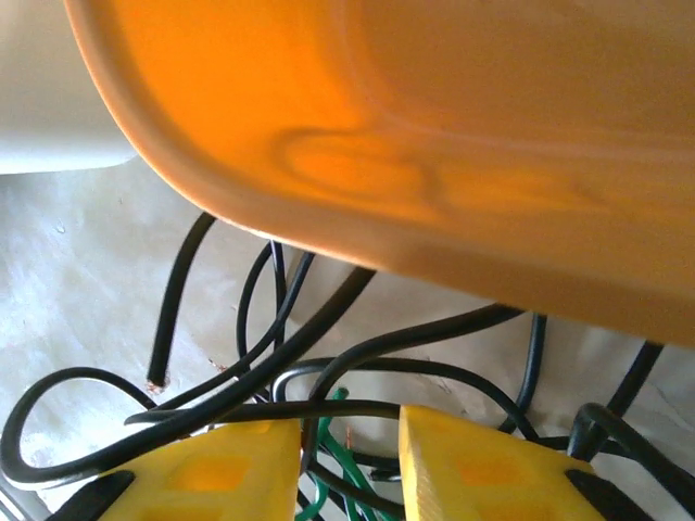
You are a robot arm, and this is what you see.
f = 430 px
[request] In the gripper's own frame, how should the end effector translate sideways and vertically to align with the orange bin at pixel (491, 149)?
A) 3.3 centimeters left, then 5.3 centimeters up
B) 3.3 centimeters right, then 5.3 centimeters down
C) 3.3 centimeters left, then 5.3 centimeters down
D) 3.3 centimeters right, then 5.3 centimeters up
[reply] D
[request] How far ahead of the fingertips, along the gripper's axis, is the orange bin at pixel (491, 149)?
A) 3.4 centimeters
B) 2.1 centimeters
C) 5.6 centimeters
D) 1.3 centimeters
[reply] A
